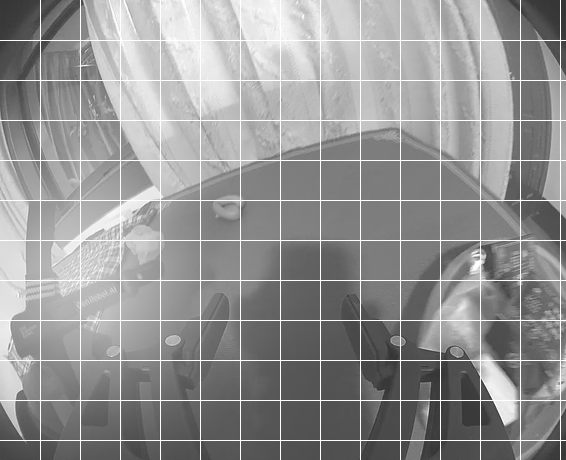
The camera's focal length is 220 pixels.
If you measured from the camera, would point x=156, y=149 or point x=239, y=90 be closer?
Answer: point x=239, y=90
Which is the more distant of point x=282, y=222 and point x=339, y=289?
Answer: point x=282, y=222
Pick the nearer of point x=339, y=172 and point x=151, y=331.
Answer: point x=151, y=331
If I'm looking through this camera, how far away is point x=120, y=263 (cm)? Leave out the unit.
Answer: 39.7
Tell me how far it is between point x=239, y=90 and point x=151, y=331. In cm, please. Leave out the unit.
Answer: 52.9
